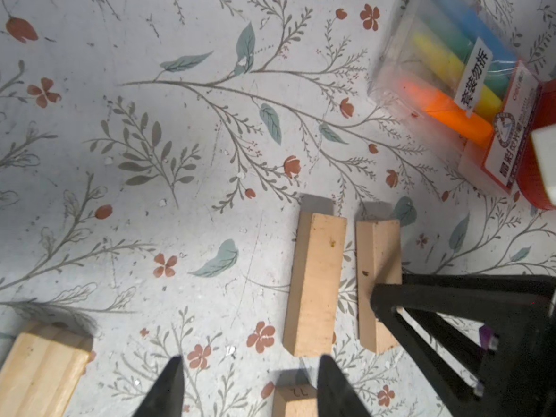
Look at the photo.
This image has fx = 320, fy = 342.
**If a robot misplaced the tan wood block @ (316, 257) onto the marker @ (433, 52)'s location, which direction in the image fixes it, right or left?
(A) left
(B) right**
A

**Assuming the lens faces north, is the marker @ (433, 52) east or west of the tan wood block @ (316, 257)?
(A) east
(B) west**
A

